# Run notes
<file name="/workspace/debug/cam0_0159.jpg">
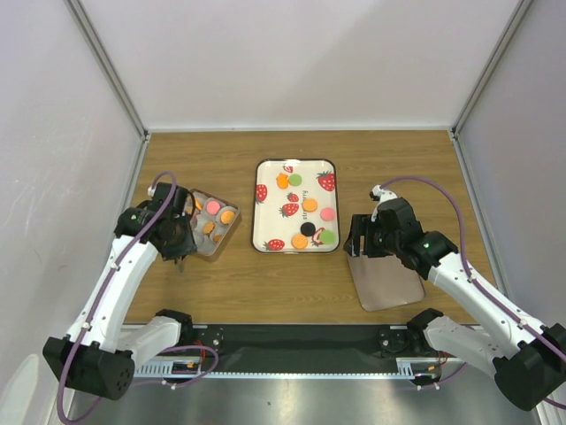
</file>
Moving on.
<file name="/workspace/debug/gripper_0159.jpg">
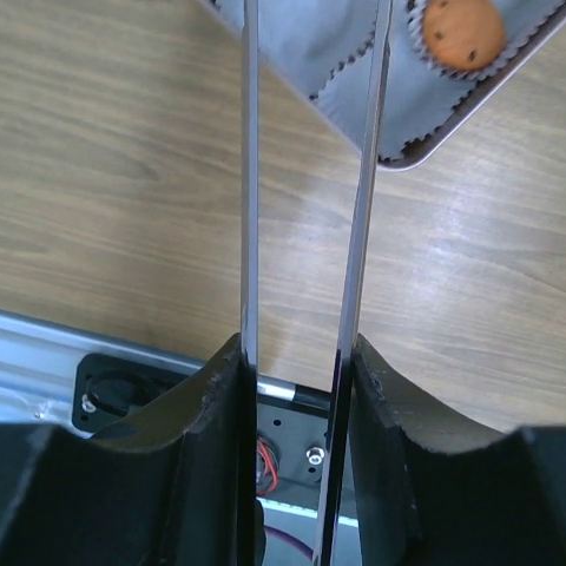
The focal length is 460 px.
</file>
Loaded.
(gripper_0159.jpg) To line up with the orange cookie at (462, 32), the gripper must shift right.
